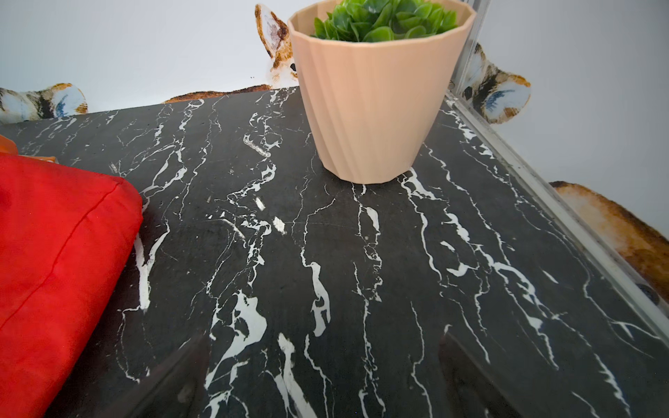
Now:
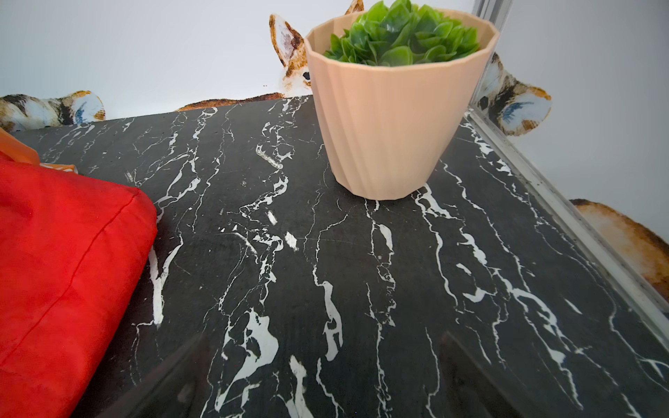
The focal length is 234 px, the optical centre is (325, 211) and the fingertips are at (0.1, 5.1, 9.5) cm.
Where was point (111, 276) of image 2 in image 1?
[95, 262]
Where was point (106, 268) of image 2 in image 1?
[90, 254]
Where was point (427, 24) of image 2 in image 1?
[408, 5]
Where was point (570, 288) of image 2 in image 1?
[548, 260]
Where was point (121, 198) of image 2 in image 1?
[104, 186]
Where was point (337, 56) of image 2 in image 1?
[321, 38]
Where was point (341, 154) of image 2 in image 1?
[326, 136]
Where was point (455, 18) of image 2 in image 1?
[435, 2]
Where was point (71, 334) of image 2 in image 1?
[54, 319]
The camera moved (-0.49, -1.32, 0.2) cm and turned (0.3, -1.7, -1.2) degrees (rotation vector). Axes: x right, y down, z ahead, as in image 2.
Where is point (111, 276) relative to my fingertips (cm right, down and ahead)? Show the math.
Same point in image 1: (95, 262)
Lens distortion: small
Without the rotation = (95, 262) rotated by (-0.3, 1.7, 1.2) degrees = (107, 257)
Disparity in y = 257 - 276 = -19 px
Pixels from centre = 257 - 211 = 46 px
Depth = (focal length * move down - pixels from centre * move ahead) / disparity = (234 * (-1.32) - 46 * 0.2) / (-19) = (-308.88 - 9.2) / (-19) = -318.08 / (-19) = 16.7 cm
Right of the camera ≈ -15.3 cm
Down from the camera ≈ 4.3 cm
From the fingertips = (right, down, depth) - fingertips = (-15.3, 4.3, 16.7) - (0.1, 5.1, 9.5) = (-15.4, -0.8, 7.2) cm
Between the fingers? no
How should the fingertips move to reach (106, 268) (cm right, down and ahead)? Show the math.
Same point in image 1: (90, 254)
Lens distortion: small
Without the rotation = (90, 254) rotated by (-0.3, 1.7, 1.2) degrees = (103, 249)
Disparity in y = 249 - 268 = -19 px
Pixels from centre = 249 - 211 = 38 px
Depth = (focal length * move down - pixels from centre * move ahead) / disparity = (234 * (-1.32) - 38 * 0.2) / (-19) = (-308.88 - 7.6) / (-19) = -316.48 / (-19) = 16.7 cm
Right of the camera ≈ -15.6 cm
Down from the camera ≈ 3.8 cm
From the fingertips = (right, down, depth) - fingertips = (-15.6, 3.8, 16.7) - (0.1, 5.1, 9.5) = (-15.7, -1.3, 7.2) cm
Between the fingers? no
